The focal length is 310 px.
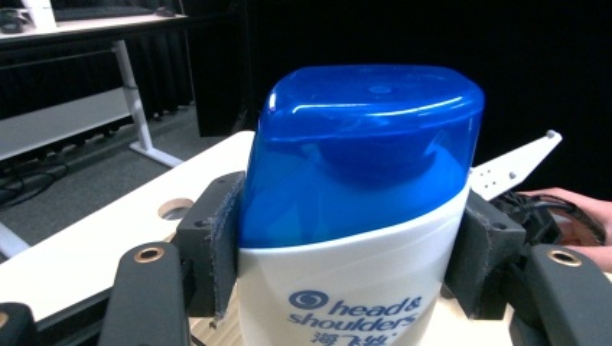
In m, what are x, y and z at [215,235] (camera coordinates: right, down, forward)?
(-0.020, 0.014, 0.070)

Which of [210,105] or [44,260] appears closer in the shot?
[44,260]

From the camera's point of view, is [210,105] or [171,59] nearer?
[210,105]

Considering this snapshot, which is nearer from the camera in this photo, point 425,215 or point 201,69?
point 425,215

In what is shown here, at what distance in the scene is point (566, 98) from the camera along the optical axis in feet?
2.274

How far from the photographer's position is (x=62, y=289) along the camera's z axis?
321 mm

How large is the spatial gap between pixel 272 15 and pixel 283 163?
135.1cm

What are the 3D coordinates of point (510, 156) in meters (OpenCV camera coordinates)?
(0.191, -0.016, 0.291)

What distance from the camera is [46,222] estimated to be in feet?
4.273

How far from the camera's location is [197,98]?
149.1 centimetres

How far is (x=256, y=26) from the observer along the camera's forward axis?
1337 millimetres

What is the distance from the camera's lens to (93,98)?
1.479 m

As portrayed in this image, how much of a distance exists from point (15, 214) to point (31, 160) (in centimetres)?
45.9

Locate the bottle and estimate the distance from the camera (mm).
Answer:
(361, 179), 63 mm

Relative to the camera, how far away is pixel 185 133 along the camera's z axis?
6.515ft

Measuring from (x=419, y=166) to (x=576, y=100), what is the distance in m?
0.856

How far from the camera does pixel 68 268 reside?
0.342m

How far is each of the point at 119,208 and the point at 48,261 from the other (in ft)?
0.327
